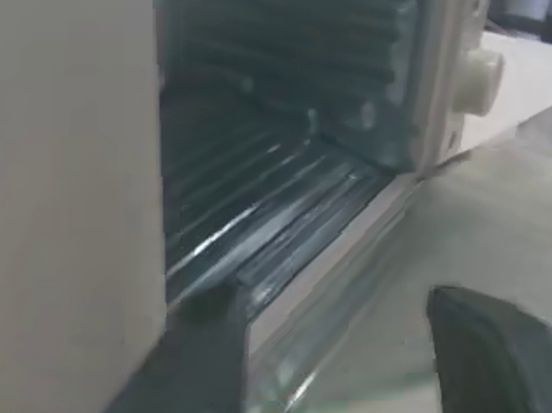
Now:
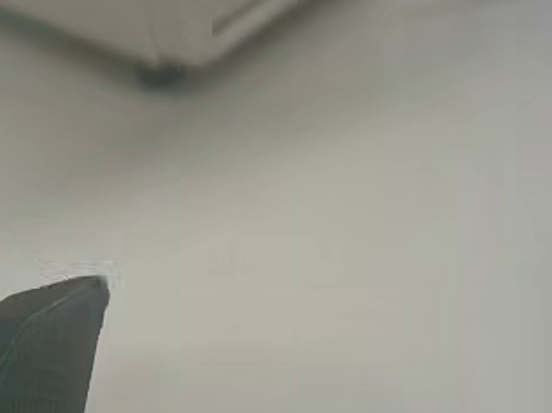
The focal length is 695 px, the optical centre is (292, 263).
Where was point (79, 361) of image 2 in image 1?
on the gripper
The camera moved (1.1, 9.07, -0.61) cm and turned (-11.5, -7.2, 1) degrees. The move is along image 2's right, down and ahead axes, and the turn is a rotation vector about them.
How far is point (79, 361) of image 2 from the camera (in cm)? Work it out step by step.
Same point in image 1: it moves with the camera, so can't triangulate
Estimated depth ≈ 9.1 cm
